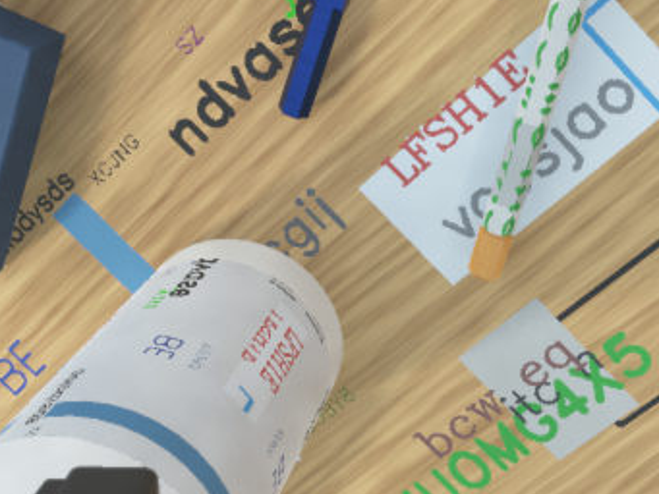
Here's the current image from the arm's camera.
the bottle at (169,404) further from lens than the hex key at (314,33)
no
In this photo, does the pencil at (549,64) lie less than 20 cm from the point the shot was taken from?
no
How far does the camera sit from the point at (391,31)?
30.5 cm
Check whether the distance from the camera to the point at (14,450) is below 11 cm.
no
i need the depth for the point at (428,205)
32.1 cm
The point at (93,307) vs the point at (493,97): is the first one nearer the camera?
no
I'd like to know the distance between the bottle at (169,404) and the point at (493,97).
11.9 cm
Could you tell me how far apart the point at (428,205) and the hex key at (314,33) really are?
5.9 cm
